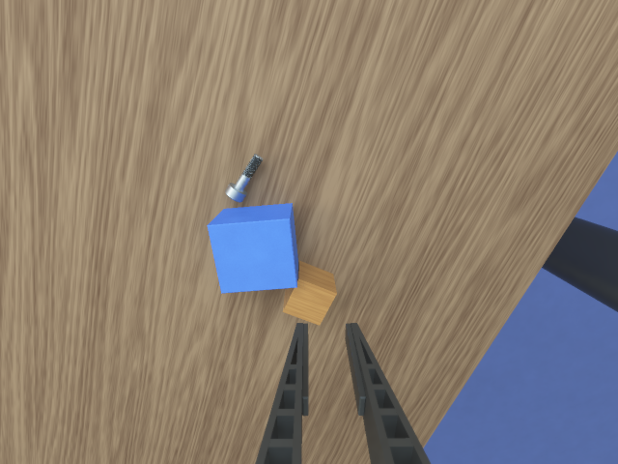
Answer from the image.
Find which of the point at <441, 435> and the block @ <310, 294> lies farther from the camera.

The point at <441, 435>

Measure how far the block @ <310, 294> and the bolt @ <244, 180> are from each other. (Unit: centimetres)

Roughly 9.9 cm

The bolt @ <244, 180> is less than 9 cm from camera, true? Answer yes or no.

No

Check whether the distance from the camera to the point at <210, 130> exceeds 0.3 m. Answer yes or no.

No

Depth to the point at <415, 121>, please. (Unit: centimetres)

Roughly 21.1 cm

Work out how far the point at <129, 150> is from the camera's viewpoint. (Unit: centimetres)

Roughly 21.5 cm

